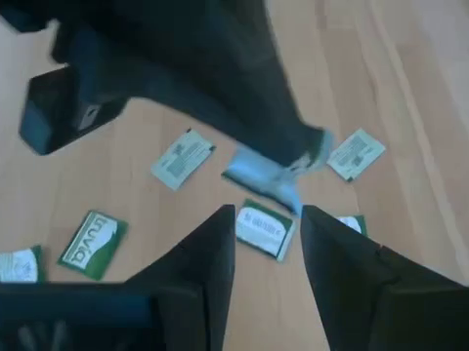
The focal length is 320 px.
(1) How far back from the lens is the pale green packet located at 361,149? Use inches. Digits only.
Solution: 13.0
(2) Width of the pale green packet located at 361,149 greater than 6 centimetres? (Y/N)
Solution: N
